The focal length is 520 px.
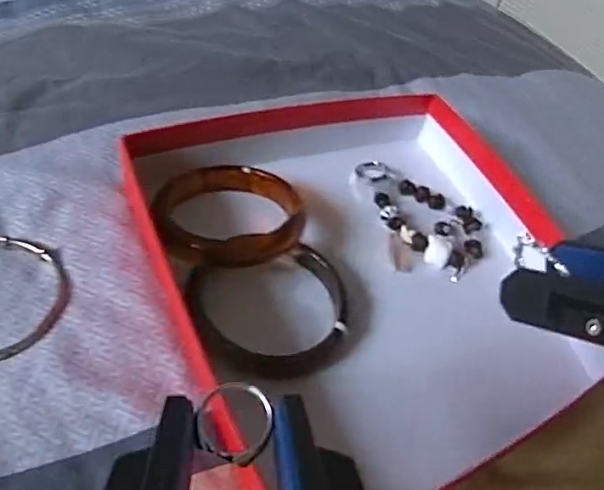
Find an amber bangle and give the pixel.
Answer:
(230,213)

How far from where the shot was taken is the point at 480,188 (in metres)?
0.313

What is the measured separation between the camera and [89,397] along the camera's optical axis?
18.9cm

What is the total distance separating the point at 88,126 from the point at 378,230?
182mm

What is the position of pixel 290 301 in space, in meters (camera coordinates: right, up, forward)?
(-0.005, -0.026, 0.245)

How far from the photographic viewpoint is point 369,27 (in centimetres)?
47.0

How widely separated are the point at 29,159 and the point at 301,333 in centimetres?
18.1

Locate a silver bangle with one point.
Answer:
(1, 311)

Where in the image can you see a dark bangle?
(268,315)

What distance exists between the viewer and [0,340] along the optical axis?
19.5cm

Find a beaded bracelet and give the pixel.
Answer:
(426,222)

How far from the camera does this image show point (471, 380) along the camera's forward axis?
240mm

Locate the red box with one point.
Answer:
(188,298)

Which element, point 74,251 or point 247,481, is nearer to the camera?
point 247,481

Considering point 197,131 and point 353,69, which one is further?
point 353,69

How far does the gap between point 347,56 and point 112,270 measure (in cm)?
27.9

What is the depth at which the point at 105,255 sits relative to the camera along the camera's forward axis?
237 mm

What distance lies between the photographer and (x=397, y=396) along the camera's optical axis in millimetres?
226

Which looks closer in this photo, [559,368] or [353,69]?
[559,368]

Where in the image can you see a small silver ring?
(234, 436)

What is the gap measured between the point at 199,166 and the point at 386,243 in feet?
0.358

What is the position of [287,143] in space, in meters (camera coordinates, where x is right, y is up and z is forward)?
(-0.008, 0.058, 0.299)

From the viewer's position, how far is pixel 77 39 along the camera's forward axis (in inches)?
14.38
